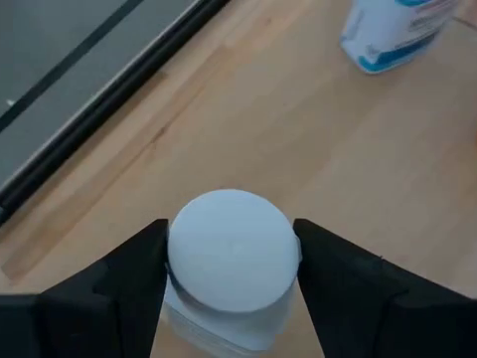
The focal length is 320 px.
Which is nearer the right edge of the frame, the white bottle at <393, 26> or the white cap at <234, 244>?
The white bottle.

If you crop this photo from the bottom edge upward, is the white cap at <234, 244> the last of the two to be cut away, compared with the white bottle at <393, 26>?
No.

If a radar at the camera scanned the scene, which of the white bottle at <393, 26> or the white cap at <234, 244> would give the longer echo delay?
The white bottle.

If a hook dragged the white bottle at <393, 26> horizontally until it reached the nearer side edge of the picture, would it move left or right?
Right.

